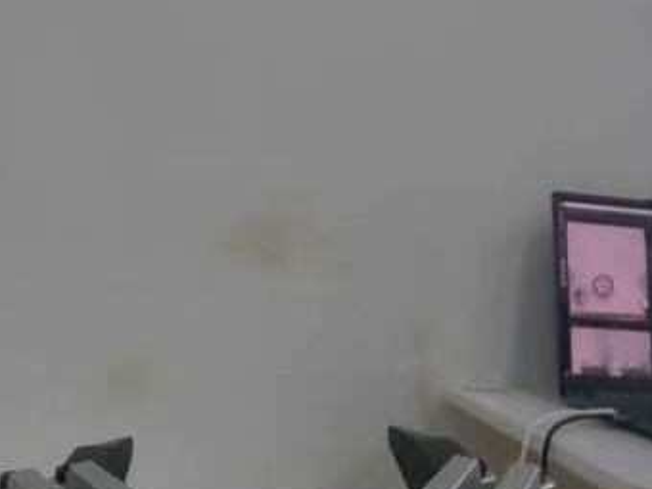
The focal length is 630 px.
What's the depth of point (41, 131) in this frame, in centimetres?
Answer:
69.7 centimetres
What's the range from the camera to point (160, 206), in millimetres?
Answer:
729 millimetres
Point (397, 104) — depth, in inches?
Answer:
31.8 inches
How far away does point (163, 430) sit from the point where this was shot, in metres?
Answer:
0.724 metres
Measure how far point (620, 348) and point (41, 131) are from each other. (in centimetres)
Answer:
72.4 centimetres
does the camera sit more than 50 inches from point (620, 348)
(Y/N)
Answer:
N
